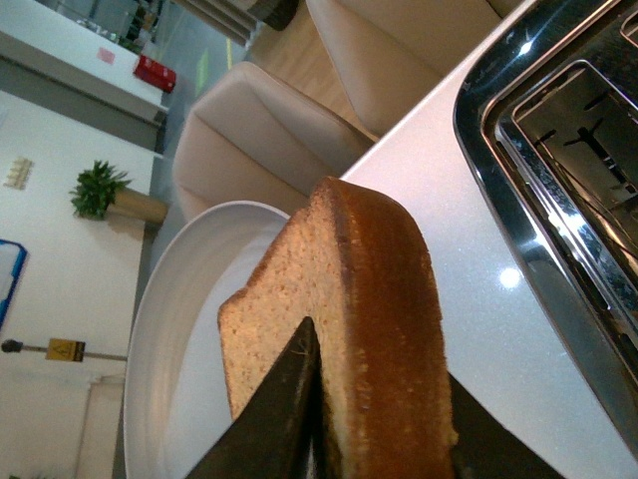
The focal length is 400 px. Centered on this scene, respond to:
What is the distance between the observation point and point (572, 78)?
0.185 meters

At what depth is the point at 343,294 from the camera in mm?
69

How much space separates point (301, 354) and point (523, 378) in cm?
32.2

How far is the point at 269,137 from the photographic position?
78.8cm

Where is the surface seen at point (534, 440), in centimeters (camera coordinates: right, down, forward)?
(17.2, 15.7, 31.4)

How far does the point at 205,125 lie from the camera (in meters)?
0.816

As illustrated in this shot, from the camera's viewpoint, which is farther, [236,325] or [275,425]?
[236,325]

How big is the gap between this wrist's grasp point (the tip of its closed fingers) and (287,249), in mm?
39

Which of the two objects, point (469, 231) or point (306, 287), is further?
point (469, 231)

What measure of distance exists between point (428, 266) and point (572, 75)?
0.167 meters

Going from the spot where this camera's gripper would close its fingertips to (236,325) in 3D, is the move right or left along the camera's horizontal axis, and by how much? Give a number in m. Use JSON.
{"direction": "left", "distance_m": 0.042}

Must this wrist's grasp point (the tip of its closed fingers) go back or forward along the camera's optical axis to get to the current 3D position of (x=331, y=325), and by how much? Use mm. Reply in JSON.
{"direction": "back", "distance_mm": 26}

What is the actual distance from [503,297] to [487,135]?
0.213m

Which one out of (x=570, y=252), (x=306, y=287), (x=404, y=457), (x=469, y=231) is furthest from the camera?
(x=469, y=231)

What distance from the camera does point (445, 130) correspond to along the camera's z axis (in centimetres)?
49.7

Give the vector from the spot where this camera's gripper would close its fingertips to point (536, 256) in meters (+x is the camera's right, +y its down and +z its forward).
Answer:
(0.086, -0.017, 0.070)

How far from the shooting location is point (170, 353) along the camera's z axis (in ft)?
0.825

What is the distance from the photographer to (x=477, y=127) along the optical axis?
0.212 meters

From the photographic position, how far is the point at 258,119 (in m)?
0.764

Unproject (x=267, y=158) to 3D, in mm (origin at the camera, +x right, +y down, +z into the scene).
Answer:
(-108, -180, 834)

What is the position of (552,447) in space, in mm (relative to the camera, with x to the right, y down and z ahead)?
(180, 157, 303)

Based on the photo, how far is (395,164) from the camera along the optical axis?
0.551 m

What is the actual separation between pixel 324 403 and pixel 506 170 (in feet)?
0.536

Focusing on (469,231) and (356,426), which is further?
(469,231)

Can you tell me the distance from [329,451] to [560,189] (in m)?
0.158

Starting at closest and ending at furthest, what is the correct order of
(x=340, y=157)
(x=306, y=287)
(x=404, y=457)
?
(x=404, y=457), (x=306, y=287), (x=340, y=157)

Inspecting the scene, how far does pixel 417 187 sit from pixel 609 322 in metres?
0.374
